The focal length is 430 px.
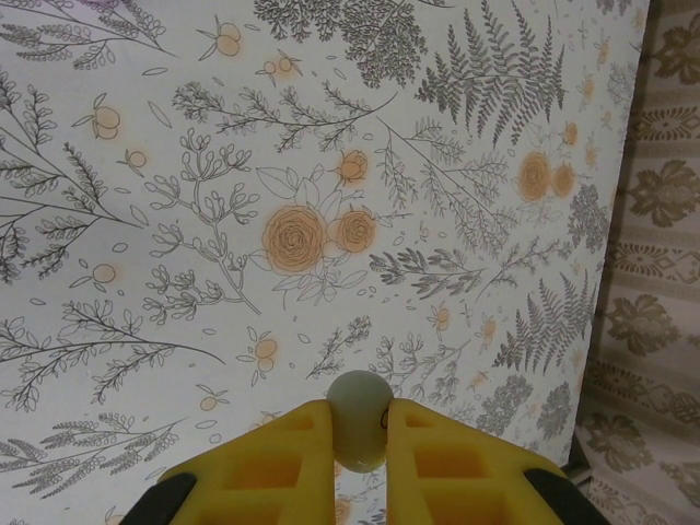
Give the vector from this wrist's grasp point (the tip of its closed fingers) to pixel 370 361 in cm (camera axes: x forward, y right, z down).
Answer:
(19.8, 1.0, 3.2)

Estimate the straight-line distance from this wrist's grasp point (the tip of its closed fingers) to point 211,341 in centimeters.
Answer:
15.7

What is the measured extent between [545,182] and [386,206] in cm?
16.6

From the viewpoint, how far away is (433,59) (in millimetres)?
273

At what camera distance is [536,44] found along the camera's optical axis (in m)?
0.322

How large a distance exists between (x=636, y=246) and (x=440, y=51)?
1.095 ft

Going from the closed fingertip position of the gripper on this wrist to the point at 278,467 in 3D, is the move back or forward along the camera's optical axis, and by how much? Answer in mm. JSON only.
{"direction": "back", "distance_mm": 22}

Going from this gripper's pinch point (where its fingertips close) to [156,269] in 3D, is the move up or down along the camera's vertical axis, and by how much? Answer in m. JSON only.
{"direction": "up", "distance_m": 0.032}

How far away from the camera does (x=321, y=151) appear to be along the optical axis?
0.243 metres

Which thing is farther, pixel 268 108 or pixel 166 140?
pixel 268 108

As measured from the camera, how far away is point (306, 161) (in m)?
0.240

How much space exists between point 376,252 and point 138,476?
183mm

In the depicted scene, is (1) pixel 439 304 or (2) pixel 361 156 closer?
(2) pixel 361 156

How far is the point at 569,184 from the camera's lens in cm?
37.7

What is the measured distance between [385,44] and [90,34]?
0.504ft

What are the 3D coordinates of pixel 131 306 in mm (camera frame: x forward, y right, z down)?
(205, -107, 22)

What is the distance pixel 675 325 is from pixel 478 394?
23.7cm

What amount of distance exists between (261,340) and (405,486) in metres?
0.194

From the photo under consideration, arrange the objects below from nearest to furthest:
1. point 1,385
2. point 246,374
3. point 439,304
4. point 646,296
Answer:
point 1,385
point 246,374
point 439,304
point 646,296

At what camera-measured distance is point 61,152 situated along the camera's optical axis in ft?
0.587

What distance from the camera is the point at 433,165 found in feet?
0.951

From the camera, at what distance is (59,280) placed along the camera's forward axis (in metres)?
0.187

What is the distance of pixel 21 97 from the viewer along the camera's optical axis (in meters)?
0.169

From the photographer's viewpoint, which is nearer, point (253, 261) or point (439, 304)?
point (253, 261)

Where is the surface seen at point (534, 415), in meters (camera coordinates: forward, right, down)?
(0.417, 0.178, 0.150)

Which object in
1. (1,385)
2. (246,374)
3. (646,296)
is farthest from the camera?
(646,296)

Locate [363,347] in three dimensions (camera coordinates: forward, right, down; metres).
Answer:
(0.287, 0.007, 0.057)
